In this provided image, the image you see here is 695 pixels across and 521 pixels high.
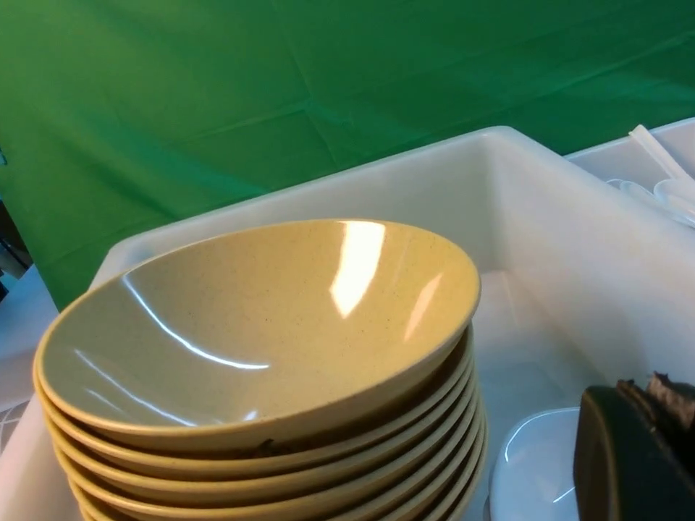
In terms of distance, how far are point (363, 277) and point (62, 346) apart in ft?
0.58

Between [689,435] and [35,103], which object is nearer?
[689,435]

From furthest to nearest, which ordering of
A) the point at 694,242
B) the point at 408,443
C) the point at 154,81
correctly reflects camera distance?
the point at 154,81 → the point at 694,242 → the point at 408,443

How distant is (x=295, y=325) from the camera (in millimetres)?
431

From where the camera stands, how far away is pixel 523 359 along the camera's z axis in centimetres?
55.4

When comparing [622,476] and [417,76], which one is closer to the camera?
[622,476]

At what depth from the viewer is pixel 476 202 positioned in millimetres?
670

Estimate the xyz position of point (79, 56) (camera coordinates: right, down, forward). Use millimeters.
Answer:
(-254, -195, 646)

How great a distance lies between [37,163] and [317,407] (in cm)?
55.4

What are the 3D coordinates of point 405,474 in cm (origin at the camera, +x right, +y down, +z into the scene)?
(2.5, 9.2, 27.9)

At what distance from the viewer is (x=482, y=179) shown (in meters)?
0.66

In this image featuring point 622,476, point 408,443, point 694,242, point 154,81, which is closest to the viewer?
point 622,476

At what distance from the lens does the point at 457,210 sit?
671 mm

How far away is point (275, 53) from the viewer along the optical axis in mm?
650

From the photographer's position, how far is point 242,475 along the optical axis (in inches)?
10.01

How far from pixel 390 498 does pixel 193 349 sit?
0.609 feet

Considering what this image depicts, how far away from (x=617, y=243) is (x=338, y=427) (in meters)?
0.26

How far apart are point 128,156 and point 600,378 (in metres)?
0.50

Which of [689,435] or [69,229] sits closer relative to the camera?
[689,435]

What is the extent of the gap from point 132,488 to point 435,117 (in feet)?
1.68

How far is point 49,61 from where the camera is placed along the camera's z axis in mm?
647

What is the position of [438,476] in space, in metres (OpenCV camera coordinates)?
(0.041, 0.098, 0.292)

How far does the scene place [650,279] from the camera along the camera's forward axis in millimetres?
393
